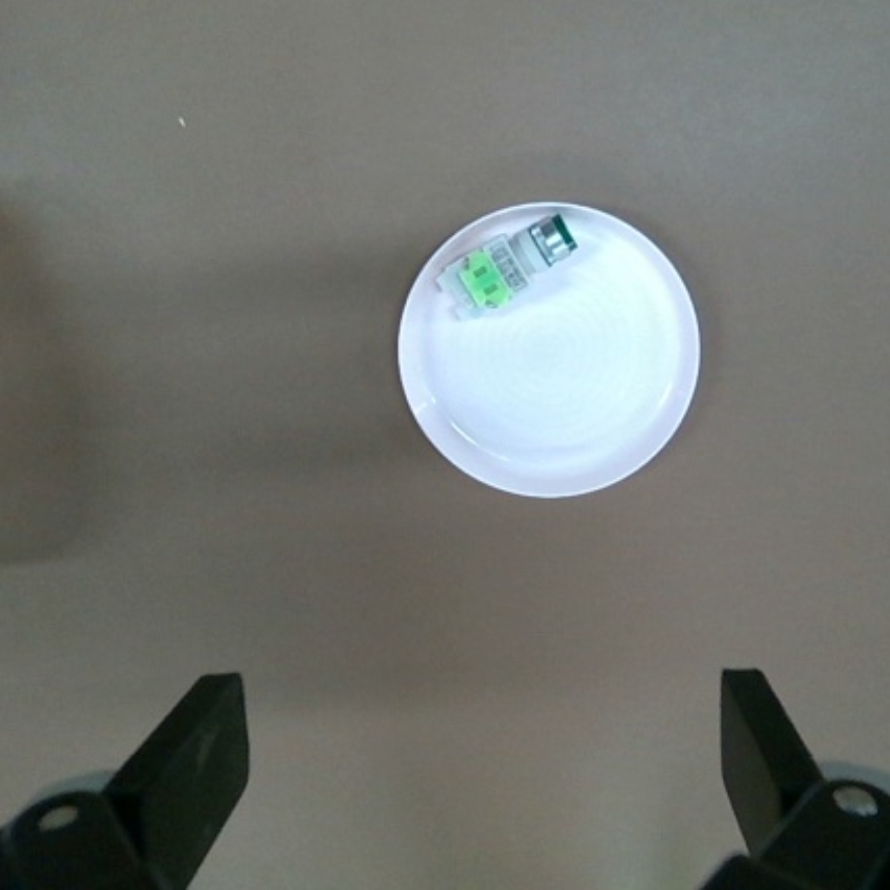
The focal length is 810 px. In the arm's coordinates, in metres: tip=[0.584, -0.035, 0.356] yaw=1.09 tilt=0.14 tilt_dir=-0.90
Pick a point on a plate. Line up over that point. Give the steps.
Plate: pixel (553, 394)
Going straight down, the gripper lands at: (545, 352)
Offset right in the picture ~ 0.005 m
Offset up in the picture ~ -0.028 m
Picture right, in the arm's axes = (cos(yaw), sin(yaw)) = (cos(1.09), sin(1.09)) = (0.462, 0.887)
Picture up, in the arm's axes = (-sin(yaw), cos(yaw)) = (-0.887, 0.462)
Move = offset right * picture right + offset up * picture up = 0.005 * (0.462, 0.887) + (-0.028) * (-0.887, 0.462) = (0.027, -0.009) m
Target = tip + move = (0.584, -0.035) + (0.027, -0.009) = (0.611, -0.044) m
Length of the move = sqrt(0.027**2 + (-0.009)**2) = 0.028 m
Lined up before the move (within 0.02 m)? 0.028 >= 0.02, so no
